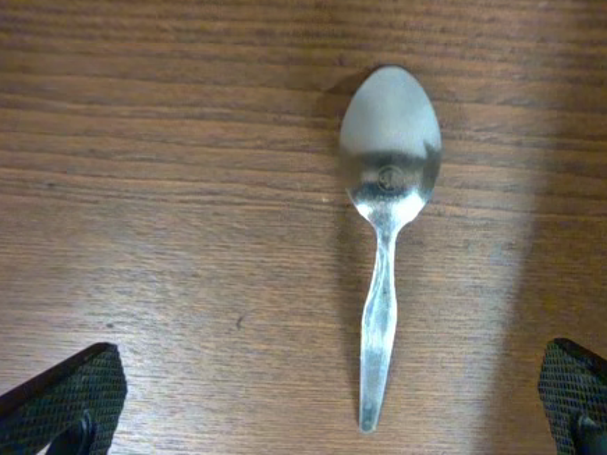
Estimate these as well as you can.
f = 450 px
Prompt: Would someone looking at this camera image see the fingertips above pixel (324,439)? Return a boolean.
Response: True

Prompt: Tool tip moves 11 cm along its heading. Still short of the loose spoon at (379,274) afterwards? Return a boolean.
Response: False

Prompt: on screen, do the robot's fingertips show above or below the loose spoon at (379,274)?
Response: Below

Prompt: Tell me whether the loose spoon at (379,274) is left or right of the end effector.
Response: Right

